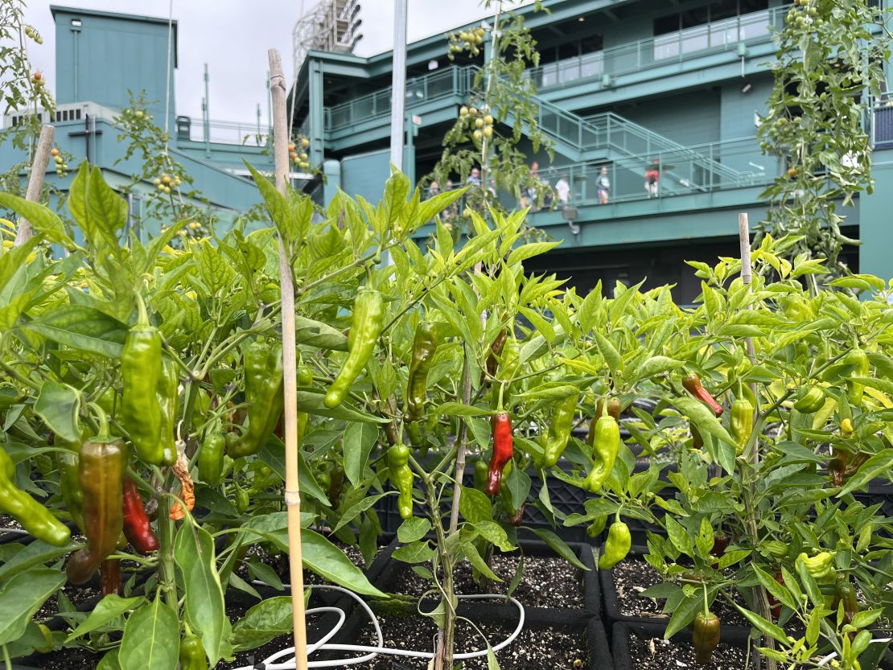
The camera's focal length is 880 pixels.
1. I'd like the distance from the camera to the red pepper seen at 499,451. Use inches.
31.7
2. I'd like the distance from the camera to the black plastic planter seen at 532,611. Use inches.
40.8
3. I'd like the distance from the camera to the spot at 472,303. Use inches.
31.4
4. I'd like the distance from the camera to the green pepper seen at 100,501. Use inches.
23.5
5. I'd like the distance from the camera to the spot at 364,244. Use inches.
27.1
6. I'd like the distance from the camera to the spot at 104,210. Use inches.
23.0
